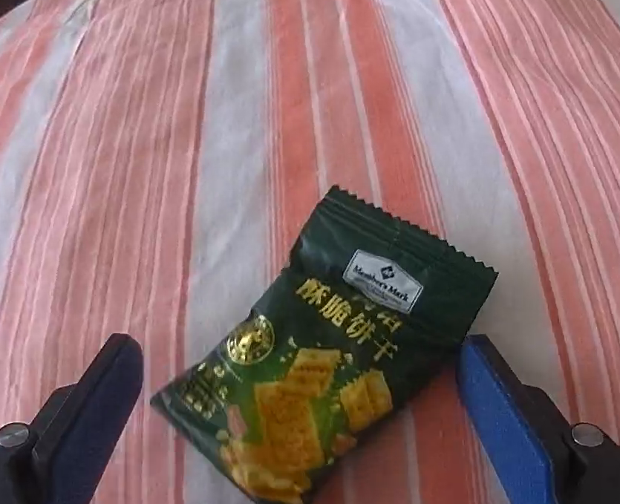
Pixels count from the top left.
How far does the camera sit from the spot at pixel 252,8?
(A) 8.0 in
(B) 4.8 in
A
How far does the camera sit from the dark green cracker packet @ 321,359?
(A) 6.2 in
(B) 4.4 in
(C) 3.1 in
B
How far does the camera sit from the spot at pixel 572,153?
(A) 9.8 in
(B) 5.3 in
B
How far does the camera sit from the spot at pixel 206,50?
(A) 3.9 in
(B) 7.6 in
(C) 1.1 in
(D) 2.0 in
B
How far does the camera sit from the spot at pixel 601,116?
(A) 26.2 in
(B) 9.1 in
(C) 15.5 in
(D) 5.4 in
D
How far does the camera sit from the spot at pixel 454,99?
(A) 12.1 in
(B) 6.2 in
B
